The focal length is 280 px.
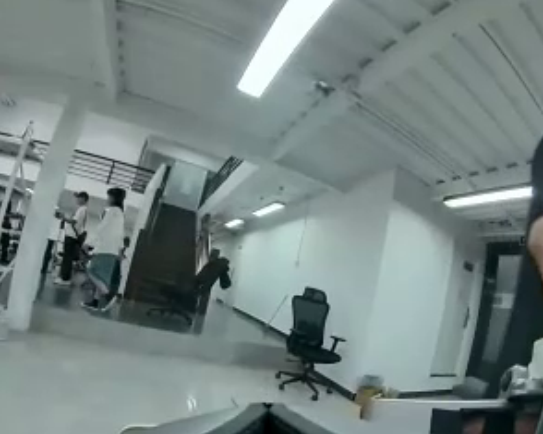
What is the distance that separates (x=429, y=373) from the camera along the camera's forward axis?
3.157 meters

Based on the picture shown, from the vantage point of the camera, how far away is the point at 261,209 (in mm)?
5273

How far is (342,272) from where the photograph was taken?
3504 mm

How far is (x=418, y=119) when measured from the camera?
2478 millimetres

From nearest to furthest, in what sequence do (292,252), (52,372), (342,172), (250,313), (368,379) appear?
(52,372) < (368,379) < (342,172) < (292,252) < (250,313)

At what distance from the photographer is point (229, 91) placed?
2.805 m

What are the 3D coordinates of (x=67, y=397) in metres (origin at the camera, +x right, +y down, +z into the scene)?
(-1.362, 1.139, 1.315)

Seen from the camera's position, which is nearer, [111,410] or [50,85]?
[111,410]

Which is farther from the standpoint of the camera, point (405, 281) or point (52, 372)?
point (405, 281)

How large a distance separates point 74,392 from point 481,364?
533.1 centimetres

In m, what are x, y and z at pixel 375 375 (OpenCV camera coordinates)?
(1.185, 1.716, 2.648)

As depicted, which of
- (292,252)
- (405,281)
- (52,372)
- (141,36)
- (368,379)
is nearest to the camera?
(52,372)

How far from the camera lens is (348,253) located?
3537 millimetres

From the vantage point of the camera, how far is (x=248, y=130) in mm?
3444

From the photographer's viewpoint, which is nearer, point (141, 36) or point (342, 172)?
point (141, 36)

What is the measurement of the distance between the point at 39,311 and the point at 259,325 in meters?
3.544

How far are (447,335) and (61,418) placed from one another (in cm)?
451.6

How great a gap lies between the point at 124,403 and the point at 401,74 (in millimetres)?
3220

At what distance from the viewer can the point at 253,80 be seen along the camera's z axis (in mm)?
2009

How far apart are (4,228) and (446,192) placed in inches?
198.97

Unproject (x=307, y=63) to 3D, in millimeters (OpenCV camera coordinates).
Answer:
(301, -1289, 2257)

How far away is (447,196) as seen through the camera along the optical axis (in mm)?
2892

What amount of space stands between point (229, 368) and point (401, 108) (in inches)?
128.34
